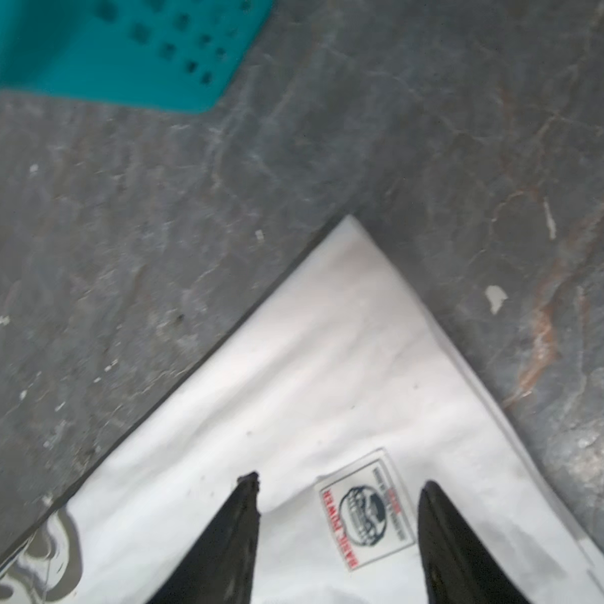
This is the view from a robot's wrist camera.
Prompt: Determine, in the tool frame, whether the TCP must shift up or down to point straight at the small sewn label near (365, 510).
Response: It's down.

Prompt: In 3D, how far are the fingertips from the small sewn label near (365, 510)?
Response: Close to 86 mm.

